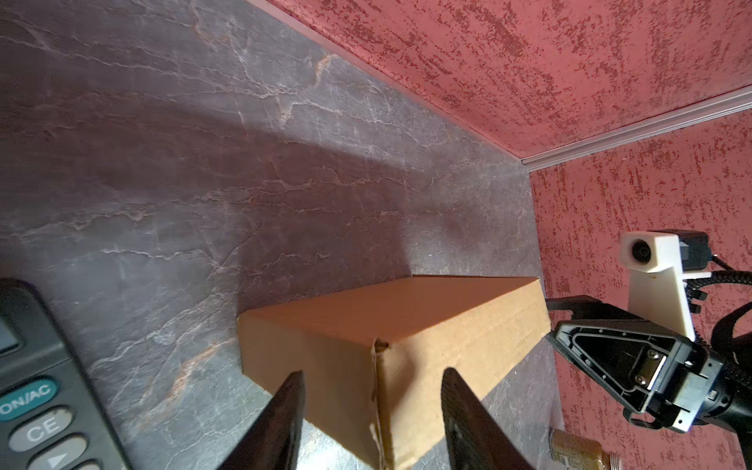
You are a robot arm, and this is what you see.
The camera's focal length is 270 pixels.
**Question:** left shift needed to align gripper with the black calculator?
**Answer:** yes

**Question:** So if I just push forward from here, do I pass within 3cm of the box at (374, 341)?
**Answer:** yes

**Question:** Robot, how far up or down in your own frame do you need to shift to line up with the black calculator, in centimetres? Roughly is fine. Use signs: + is down.
**Answer:** 4

**Question:** i need the depth for the black calculator
Give it in centimetres. Roughly is fine.
**Answer:** 11

